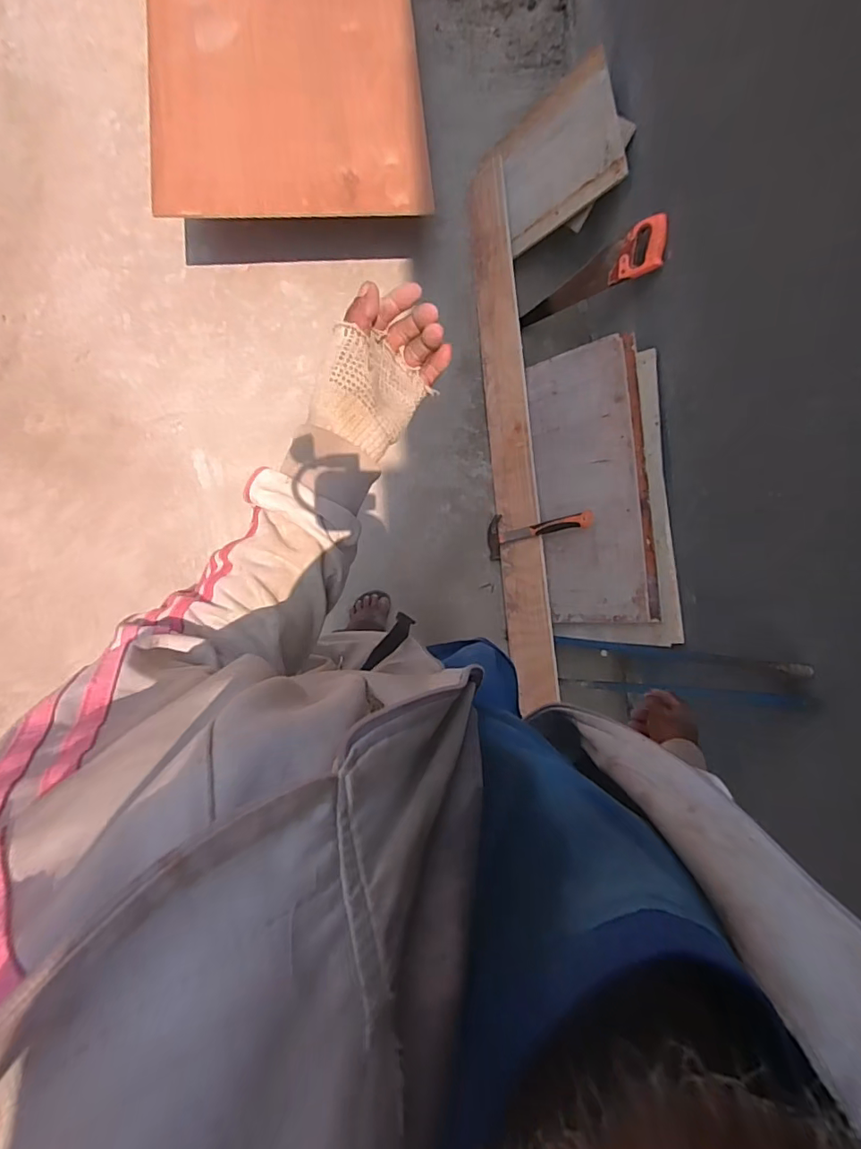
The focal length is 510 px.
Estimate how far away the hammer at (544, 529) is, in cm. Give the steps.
Edge pixels: (488, 549), (590, 511)
Actual span across the line of sight ≈ 29.1 cm
Span in pixels = √((590 − 488)² + (549 − 511)²) = 109 px
Distance = focal length × actual span / span in pixels = 510 × 29.1 / 109 = 136.2 cm
